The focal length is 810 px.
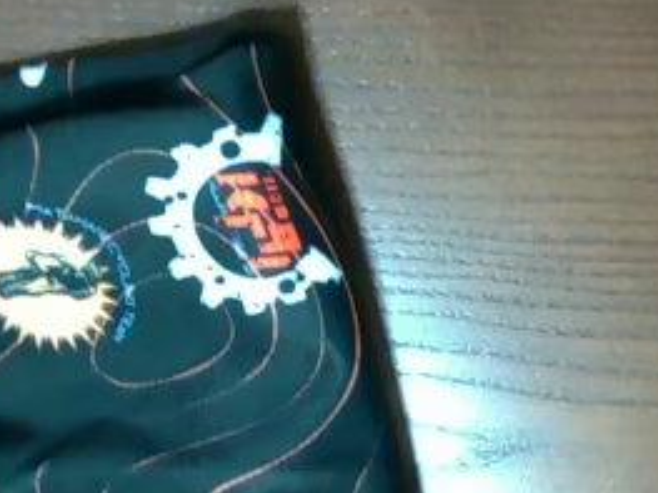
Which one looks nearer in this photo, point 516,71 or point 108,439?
point 516,71

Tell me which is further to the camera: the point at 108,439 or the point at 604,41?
the point at 108,439

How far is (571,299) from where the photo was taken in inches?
8.36

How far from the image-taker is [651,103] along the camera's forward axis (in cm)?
19.7

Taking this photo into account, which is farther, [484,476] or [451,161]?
[484,476]

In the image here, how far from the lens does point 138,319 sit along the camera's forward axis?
224mm

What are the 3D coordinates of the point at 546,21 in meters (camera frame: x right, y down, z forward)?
(0.053, -0.054, 0.195)

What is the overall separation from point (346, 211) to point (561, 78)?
6.3 centimetres

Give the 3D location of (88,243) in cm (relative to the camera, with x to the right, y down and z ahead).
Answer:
(-6.2, 0.0, 21.9)

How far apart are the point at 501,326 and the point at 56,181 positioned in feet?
0.400

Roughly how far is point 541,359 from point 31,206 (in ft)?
0.461

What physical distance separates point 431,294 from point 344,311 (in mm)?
24

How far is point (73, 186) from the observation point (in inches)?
8.47

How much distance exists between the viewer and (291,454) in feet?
0.750

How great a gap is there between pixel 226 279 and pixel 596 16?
114 mm

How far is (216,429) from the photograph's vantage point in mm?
230

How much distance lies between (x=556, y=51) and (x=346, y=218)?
0.067 meters

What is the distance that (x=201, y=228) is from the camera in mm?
214

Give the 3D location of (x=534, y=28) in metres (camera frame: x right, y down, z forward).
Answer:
(0.050, -0.052, 0.195)

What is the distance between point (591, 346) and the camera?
215 mm

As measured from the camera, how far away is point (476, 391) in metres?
0.222
